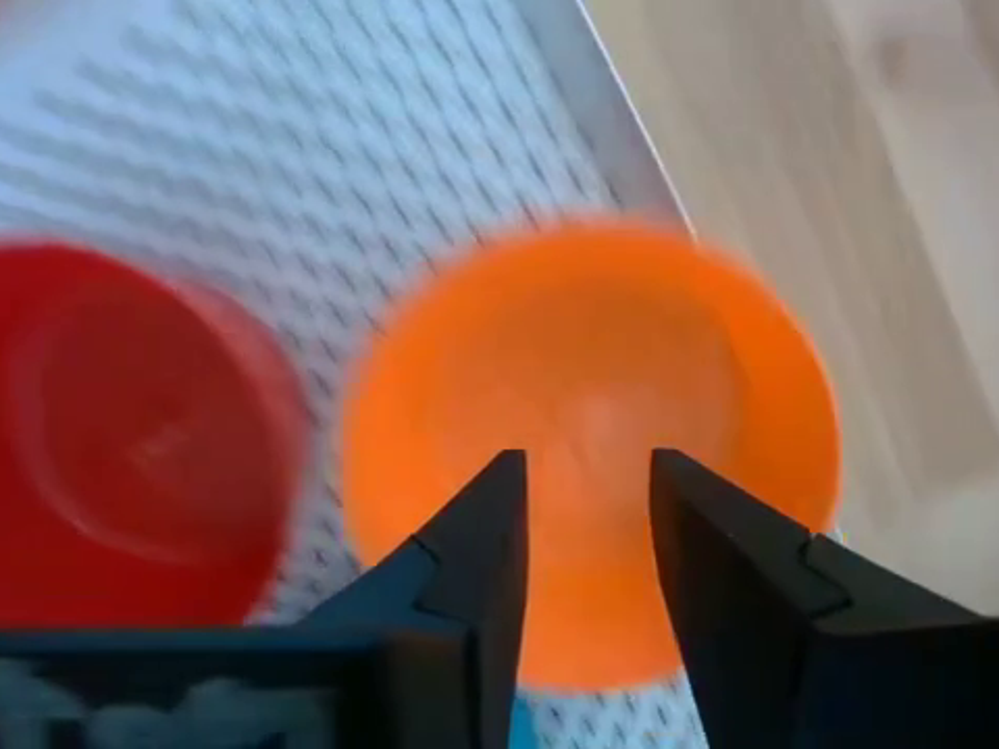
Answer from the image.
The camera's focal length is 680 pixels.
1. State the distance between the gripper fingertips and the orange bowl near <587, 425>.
8.9cm.
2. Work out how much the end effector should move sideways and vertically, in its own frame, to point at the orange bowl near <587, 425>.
0.3cm to the right, 2.9cm down.
